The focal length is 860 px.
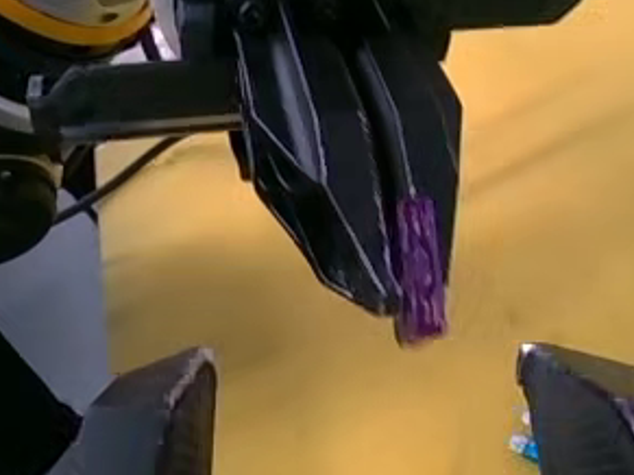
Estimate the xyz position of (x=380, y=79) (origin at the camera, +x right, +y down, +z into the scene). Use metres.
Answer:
(0.011, -0.026, 0.149)

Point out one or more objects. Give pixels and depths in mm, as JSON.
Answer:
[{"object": "purple fuse", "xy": [419, 266], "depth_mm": 115}]

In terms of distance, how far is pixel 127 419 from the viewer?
74 mm

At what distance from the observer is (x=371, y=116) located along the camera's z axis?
144mm

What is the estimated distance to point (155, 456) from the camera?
0.226 feet

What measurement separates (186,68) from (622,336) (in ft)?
0.566

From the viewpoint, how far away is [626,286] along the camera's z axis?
28.9cm

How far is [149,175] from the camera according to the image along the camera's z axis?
18.63 inches

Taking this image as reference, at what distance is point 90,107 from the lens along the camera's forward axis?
17.3 cm

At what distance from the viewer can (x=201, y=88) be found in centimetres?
17.8

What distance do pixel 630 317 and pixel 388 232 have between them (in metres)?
0.185

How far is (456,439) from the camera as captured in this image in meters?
0.273

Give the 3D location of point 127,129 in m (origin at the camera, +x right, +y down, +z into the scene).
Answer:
(-0.039, -0.022, 0.178)
